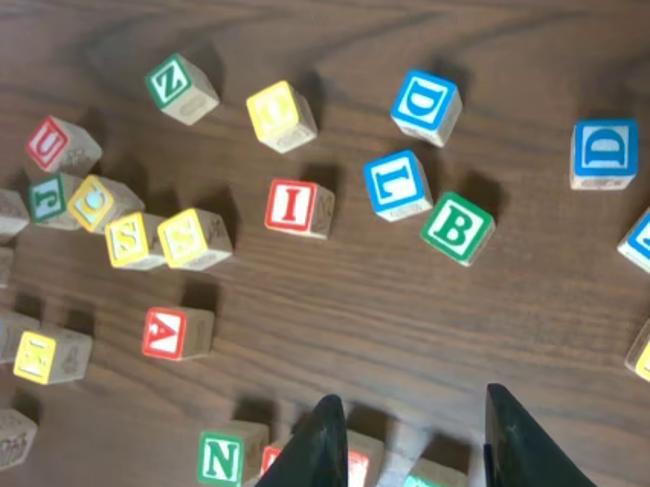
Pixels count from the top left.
**Question:** Measured directly from the gripper's fingertips, is the red-faced cube seen at [302, 200] more than 10 centimeters away? (Y/N)
**Answer:** Y

**Question:** Must the green cube seen at [458, 229] travel right to line up horizontally with the gripper, which stays where it is? (Y/N)
**Answer:** N

